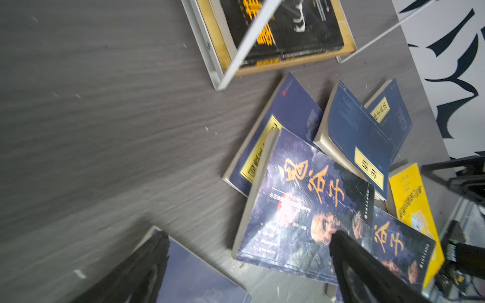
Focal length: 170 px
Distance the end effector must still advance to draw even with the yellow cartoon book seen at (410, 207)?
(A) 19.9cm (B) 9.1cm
A
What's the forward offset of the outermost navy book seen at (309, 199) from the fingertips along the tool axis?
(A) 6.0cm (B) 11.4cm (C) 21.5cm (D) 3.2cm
B
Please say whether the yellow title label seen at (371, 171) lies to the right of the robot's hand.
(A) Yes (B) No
A
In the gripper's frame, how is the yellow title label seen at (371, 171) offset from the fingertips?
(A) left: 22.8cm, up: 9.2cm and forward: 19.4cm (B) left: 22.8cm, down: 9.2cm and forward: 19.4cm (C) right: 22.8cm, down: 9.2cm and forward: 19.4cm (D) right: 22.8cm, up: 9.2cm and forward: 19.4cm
C
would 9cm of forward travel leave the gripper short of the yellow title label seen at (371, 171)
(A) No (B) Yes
B
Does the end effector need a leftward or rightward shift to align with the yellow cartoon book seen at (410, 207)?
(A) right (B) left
A
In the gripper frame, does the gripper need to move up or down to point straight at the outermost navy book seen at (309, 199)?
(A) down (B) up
A
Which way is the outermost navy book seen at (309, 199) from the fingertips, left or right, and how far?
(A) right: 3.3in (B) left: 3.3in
A
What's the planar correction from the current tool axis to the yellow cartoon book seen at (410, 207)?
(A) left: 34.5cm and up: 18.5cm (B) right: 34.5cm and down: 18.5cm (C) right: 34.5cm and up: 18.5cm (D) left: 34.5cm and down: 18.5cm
B
